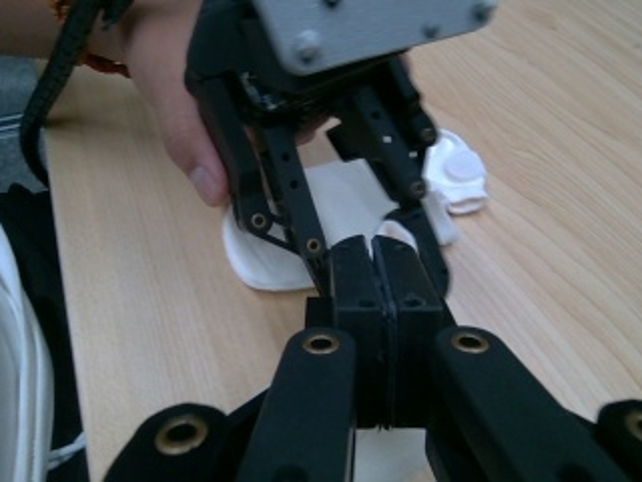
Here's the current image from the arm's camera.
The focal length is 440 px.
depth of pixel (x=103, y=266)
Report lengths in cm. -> ~22.0 centimetres
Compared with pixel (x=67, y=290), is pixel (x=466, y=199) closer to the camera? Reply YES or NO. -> NO
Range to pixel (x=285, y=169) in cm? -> ~15.7 centimetres
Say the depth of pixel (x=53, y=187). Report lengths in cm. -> ~24.8 centimetres
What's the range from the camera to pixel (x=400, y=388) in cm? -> ~7.7 centimetres
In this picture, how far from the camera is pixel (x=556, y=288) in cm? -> ~22.4 centimetres
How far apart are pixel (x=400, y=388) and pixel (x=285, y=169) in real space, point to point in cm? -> ~9.9 centimetres
